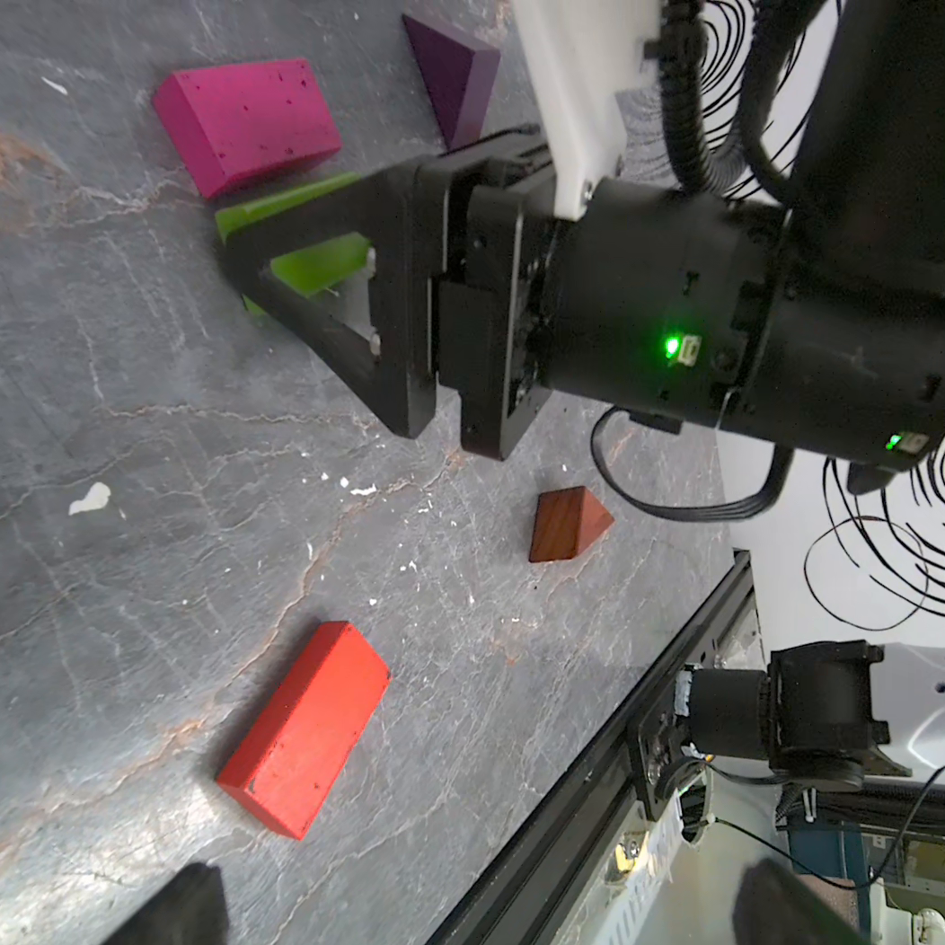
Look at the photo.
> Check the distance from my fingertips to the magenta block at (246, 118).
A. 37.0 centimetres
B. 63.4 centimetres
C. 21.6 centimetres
C
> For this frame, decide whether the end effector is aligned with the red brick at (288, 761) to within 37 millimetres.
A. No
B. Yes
A
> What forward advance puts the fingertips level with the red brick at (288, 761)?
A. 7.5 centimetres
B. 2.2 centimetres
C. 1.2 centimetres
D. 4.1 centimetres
A
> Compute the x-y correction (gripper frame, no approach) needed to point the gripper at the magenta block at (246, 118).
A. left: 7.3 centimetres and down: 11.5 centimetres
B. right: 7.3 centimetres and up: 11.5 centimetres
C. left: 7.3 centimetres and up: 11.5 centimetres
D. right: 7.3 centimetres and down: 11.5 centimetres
C
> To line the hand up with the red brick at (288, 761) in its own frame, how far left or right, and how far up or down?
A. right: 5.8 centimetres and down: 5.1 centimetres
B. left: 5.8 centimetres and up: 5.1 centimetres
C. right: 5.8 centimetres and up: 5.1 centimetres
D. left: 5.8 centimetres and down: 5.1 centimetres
D
